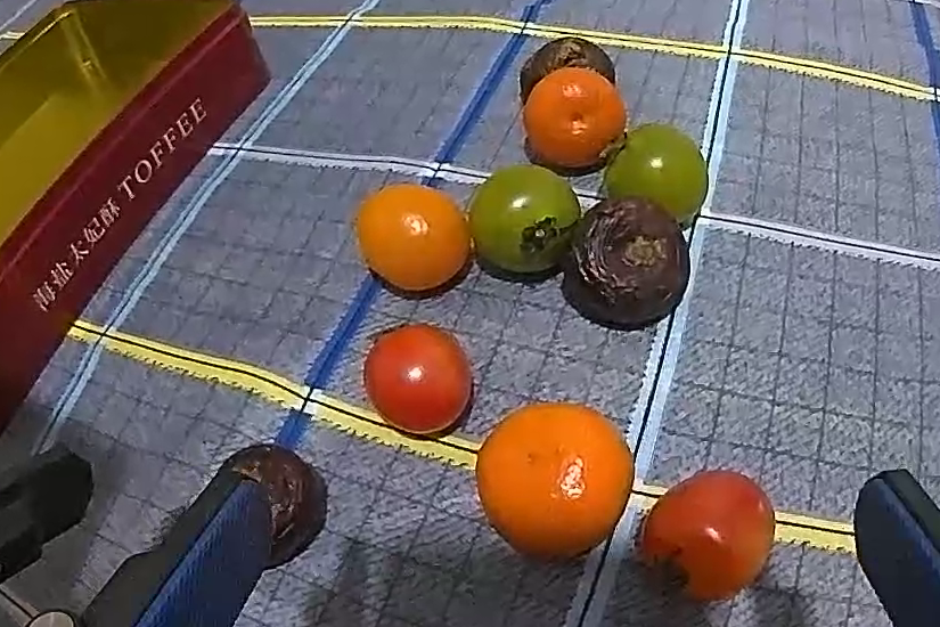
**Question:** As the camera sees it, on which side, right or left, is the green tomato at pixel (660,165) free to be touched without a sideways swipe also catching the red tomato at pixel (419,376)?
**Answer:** right

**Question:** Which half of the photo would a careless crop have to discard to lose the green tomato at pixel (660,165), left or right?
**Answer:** right

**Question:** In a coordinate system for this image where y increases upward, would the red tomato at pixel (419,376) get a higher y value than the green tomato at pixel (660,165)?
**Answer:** no

